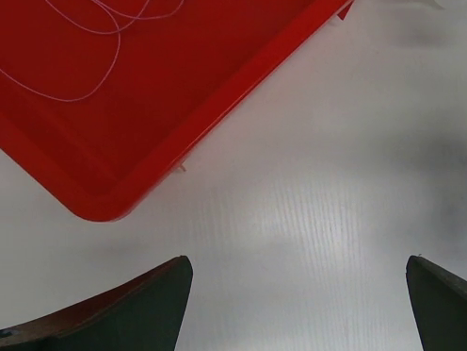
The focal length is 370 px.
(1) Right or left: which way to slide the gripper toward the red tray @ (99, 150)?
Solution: Left, that's it.
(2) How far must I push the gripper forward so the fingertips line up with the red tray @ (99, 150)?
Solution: 13.2 centimetres ahead.
